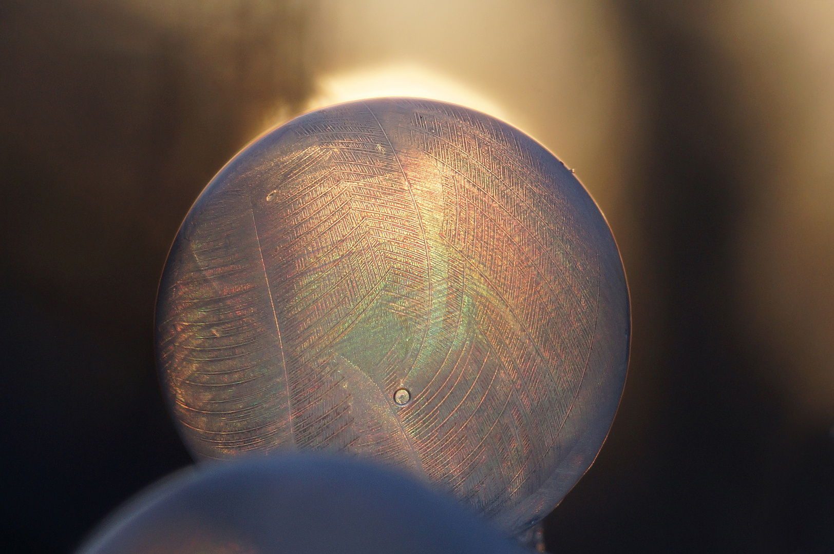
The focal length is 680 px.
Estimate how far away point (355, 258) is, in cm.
5.5
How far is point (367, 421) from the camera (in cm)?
5.6
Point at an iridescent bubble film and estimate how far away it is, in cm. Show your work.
Position in the image: (400, 305)
Opposite edges: (170, 255), (627, 355)
Size in the image = sqrt((627 - 170)**2 + (355 - 255)**2) = 468 px
True size ~ 3.9 cm
Depth = focal length * true size / size in the image = 680 * 3.9 / 468 = 5.7 cm
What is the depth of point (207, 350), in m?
0.057
